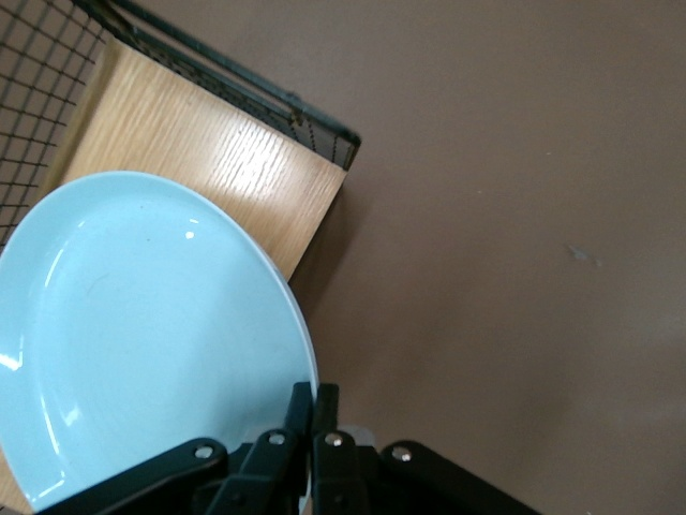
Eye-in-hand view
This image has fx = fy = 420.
Q1. Who's farther from the camera here, pixel 558,45 or pixel 54,202?
A1. Pixel 558,45

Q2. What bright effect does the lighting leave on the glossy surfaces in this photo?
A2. Shiny white reflections

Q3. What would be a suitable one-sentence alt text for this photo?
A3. A black gripper holds the edge of a light blue plate above a wooden board beside a dark wire mesh frame.

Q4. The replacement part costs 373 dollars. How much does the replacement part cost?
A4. The replacement part costs 373 dollars.

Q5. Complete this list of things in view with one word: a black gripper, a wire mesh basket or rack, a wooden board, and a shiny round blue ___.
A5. Plate

Q6. Camera-to-plate at 140,323 range?
A6. 18.7 cm

